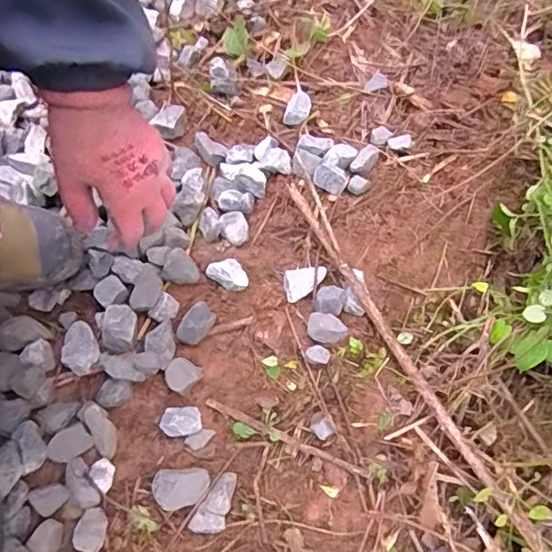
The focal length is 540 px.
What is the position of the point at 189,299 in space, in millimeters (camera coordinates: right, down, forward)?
(-89, 25, 557)

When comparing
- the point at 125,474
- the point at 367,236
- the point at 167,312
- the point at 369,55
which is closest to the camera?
the point at 125,474

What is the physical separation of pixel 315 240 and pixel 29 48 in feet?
1.103

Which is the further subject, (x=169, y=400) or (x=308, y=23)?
(x=308, y=23)

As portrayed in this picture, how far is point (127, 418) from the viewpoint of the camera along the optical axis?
50.2 centimetres

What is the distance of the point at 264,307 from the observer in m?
0.556

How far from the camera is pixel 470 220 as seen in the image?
60.0 cm

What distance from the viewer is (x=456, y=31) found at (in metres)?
0.792

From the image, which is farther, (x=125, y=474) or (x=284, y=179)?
(x=284, y=179)

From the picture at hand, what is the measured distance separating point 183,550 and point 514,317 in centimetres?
35.8

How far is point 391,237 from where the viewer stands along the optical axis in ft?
1.929

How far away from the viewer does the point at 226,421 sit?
498mm

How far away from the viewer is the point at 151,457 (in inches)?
18.88

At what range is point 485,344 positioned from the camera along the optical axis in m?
0.500

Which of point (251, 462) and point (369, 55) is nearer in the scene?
point (251, 462)

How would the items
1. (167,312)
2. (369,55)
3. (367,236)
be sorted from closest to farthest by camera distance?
(167,312)
(367,236)
(369,55)

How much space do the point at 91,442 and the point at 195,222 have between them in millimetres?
258

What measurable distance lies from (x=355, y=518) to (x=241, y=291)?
0.245m

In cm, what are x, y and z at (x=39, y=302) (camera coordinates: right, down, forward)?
(-23.8, 2.7, 55.2)

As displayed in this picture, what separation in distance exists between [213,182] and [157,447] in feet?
1.078

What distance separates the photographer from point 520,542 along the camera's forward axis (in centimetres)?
44.9

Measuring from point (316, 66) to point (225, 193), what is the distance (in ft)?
0.899

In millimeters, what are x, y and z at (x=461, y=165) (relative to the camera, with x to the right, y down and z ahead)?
(223, -133, 635)
